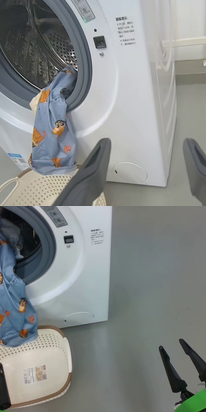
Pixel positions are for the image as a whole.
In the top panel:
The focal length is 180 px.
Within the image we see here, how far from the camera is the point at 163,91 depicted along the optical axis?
18.31 inches

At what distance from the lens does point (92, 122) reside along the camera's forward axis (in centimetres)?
50.0

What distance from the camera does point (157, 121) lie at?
0.41 m

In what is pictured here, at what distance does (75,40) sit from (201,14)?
86.6cm

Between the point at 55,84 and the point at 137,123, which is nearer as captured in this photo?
the point at 137,123

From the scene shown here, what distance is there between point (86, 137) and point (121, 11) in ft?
1.10

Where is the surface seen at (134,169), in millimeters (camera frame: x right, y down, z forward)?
(92, 196, 525)

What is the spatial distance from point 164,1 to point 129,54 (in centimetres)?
23.8

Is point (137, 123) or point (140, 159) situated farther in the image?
point (140, 159)

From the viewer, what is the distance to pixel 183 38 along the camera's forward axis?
102.0 cm

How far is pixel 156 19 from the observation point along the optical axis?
0.39m

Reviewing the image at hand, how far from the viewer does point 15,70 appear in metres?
0.62

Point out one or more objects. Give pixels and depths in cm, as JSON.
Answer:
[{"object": "basket", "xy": [15, 203], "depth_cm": 58.6}]

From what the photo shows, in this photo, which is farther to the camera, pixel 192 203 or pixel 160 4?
pixel 192 203

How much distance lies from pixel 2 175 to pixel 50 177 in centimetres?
34.9

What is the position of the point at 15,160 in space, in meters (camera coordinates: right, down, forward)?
(-0.326, 0.220, 0.752)

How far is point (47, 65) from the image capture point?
840mm

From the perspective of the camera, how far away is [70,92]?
1.708ft
